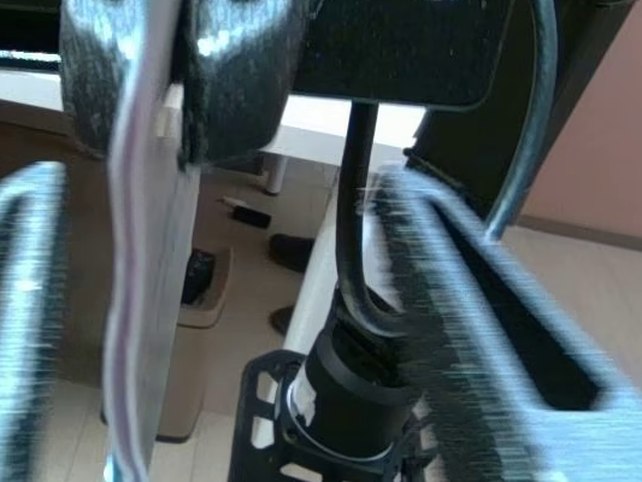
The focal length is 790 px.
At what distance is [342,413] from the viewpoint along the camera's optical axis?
586 mm

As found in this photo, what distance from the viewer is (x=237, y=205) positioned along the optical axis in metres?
1.953

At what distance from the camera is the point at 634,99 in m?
2.030

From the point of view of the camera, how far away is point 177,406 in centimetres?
127.9

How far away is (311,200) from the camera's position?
83.15 inches

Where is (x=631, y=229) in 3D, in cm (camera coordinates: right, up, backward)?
(77.3, 3.2, -224.2)

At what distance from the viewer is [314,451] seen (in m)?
0.602

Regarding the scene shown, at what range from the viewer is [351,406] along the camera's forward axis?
22.83 inches

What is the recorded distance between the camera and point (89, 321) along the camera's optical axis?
1475mm

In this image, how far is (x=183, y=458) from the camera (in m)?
1.291
